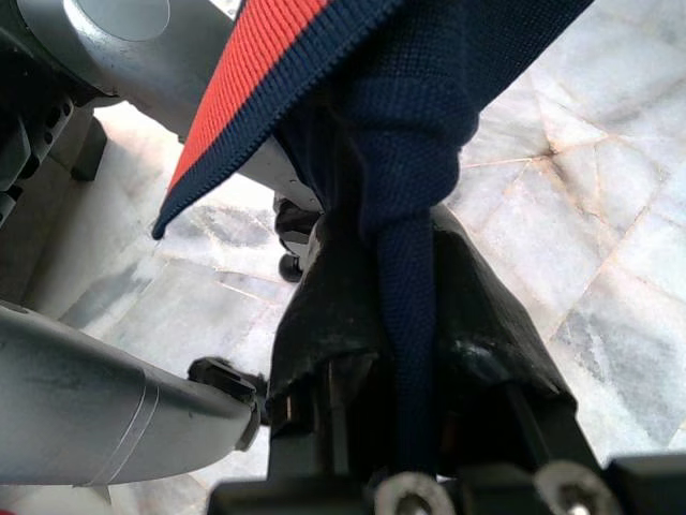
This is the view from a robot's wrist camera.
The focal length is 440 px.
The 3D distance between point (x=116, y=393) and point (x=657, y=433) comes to 814 millimeters.
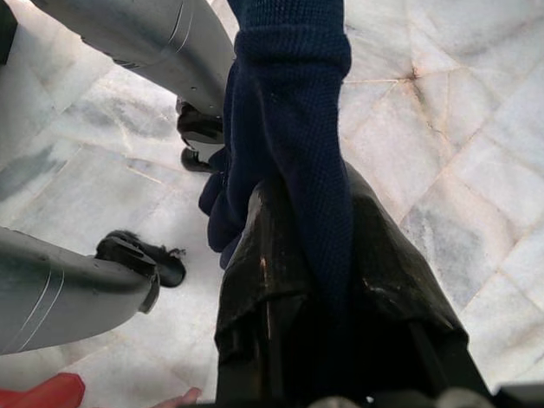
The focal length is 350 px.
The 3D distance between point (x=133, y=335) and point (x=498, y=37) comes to 1129 millimeters.
